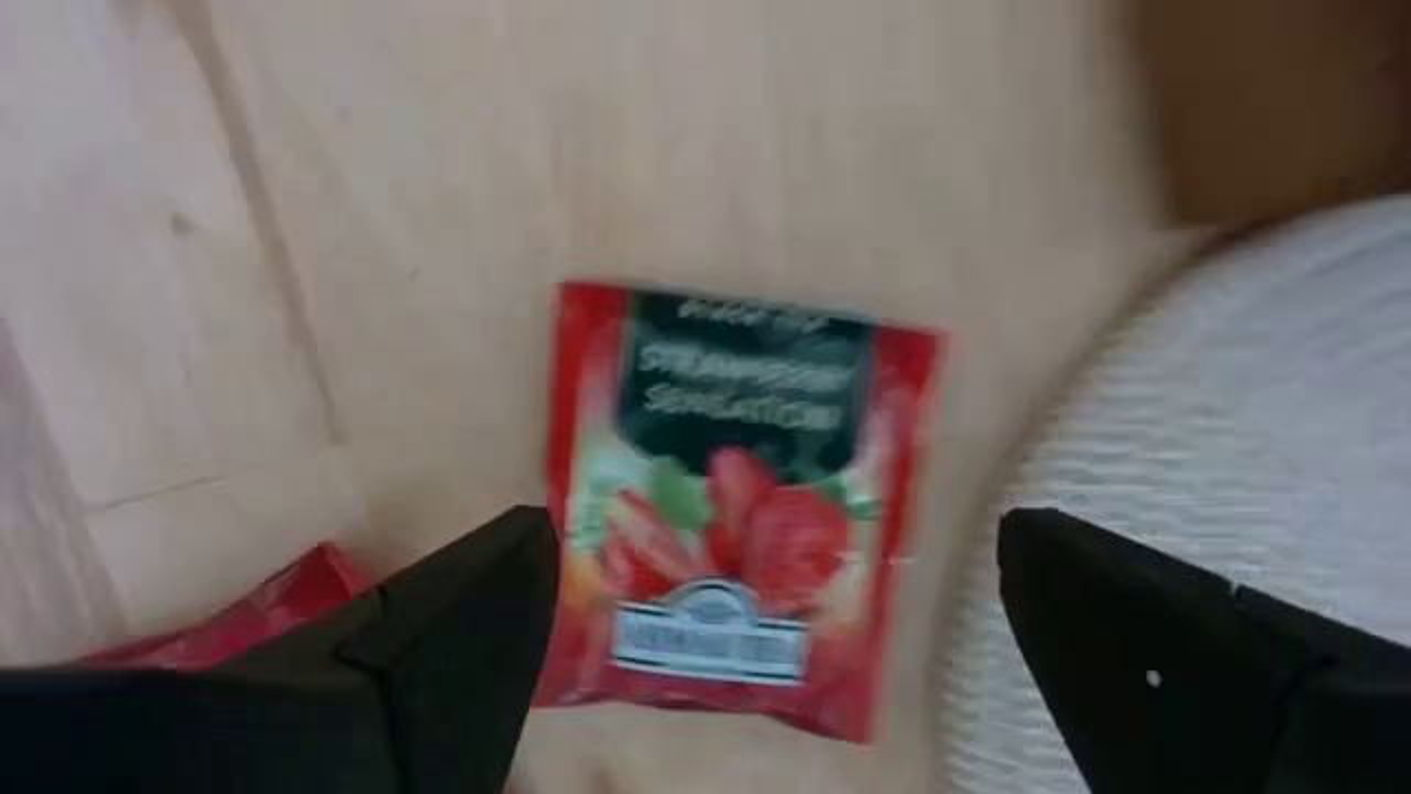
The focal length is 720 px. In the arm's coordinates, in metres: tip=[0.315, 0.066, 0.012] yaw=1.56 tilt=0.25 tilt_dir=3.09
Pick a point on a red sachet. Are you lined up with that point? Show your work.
Red sachet: pixel (739, 497)
Going straight down, the gripper lands at: (770, 498)
Gap right in the picture ~ -0.005 m
Gap up in the picture ~ 0.001 m
Picture right, in the arm's axes = (cos(yaw), sin(yaw)) = (cos(1.56), sin(1.56)) = (0.011, 1.000)
Picture up, in the arm's axes = (-sin(yaw), cos(yaw)) = (-1.000, 0.011)
Move = gap right * picture right + gap up * picture up = -0.005 * (0.011, 1.000) + 0.001 * (-1.000, 0.011) = (-0.001, -0.005) m
Goal = tip + move = (0.315, 0.066) + (-0.001, -0.005) = (0.314, 0.061) m
Length of the move = sqrt((-0.001)**2 + (-0.005)**2) = 0.005 m
Lined up (within 0.02 m)? 0.005 < 0.02, so yes
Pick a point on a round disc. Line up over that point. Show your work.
Round disc: pixel (1233, 420)
Going straight down, the gripper lands at: (770, 498)
Gap right in the picture ~ 0.084 m
Gap up in the picture ~ 0.014 m
Picture right, in the arm's axes = (cos(yaw), sin(yaw)) = (cos(1.56), sin(1.56)) = (0.011, 1.000)
Picture up, in the arm's axes = (-sin(yaw), cos(yaw)) = (-1.000, 0.011)
Move = gap right * picture right + gap up * picture up = 0.084 * (0.011, 1.000) + 0.014 * (-1.000, 0.011) = (-0.013, 0.084) m
Goal = tip + move = (0.315, 0.066) + (-0.013, 0.084) = (0.302, 0.150) m
Length of the move = sqrt((-0.013)**2 + 0.084**2) = 0.085 m
Lined up already (within 0.02 m)? 0.085 >= 0.02, so no
